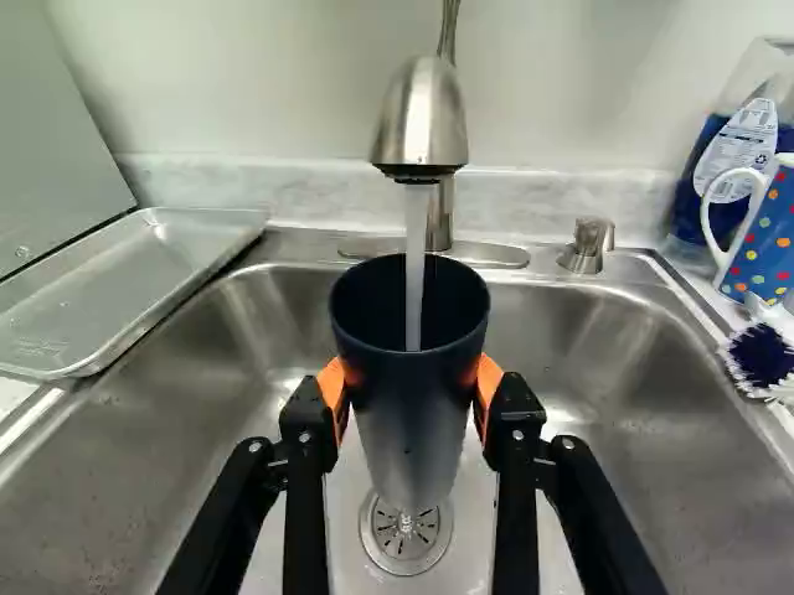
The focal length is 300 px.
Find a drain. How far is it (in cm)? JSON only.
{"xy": [403, 542], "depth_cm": 33.7}
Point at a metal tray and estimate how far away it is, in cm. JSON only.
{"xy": [78, 309], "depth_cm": 32.4}
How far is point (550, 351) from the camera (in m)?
0.40
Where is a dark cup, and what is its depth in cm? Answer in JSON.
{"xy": [412, 476], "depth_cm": 16.2}
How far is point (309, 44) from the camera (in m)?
0.37
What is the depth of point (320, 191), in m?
0.46
